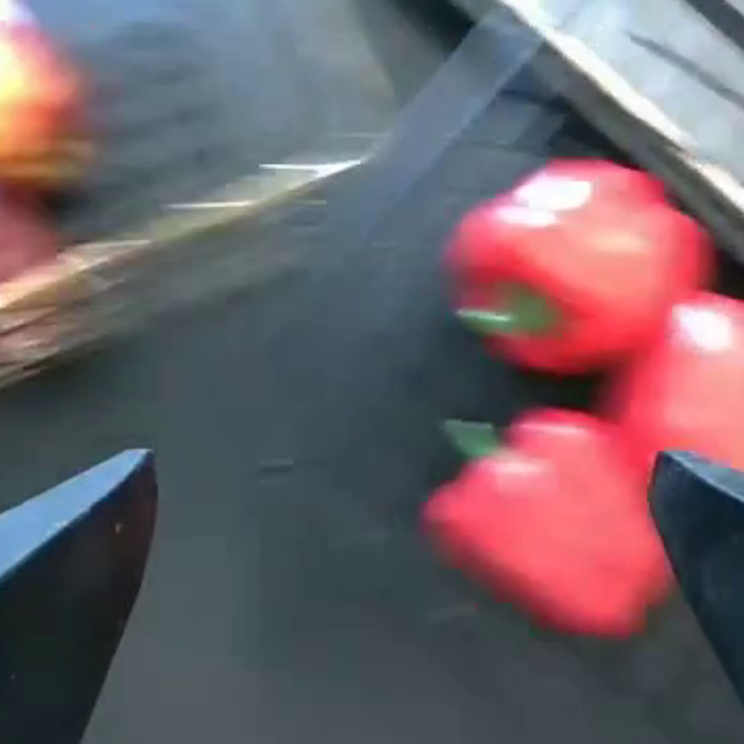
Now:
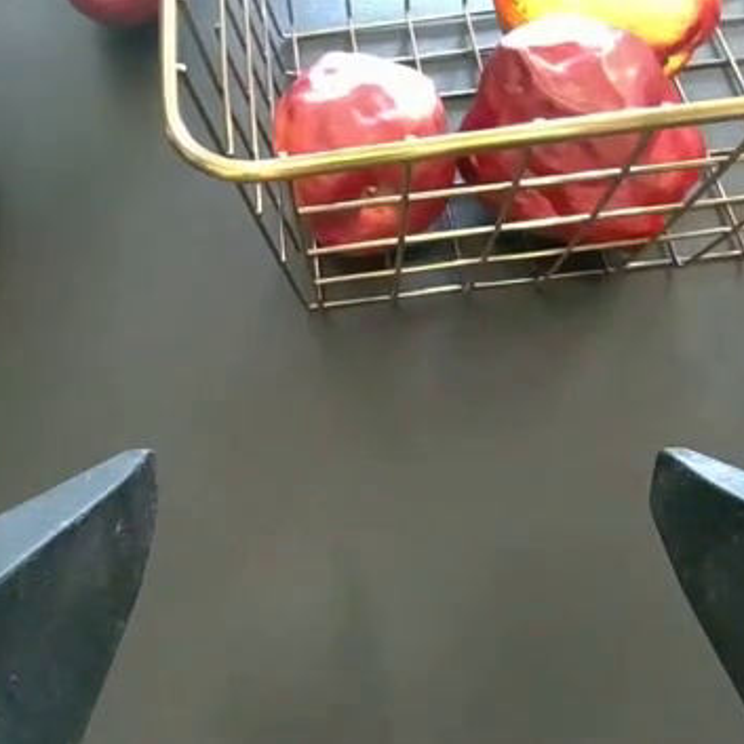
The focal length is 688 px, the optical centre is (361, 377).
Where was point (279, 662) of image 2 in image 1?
out of view
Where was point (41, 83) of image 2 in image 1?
out of view
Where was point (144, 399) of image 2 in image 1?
out of view
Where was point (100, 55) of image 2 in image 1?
out of view
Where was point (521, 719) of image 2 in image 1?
out of view
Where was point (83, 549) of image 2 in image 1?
on the gripper
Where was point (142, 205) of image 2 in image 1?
out of view
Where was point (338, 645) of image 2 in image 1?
out of view
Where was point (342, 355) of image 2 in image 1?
out of view
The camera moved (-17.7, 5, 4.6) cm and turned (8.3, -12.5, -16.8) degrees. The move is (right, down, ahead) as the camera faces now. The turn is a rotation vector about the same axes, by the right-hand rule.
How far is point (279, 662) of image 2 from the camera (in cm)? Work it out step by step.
In image 1: out of view, so can't triangulate
Depth by eye ≈ 22.5 cm
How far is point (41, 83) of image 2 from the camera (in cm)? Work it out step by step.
In image 1: out of view, so can't triangulate
Depth by eye ≈ 33.9 cm
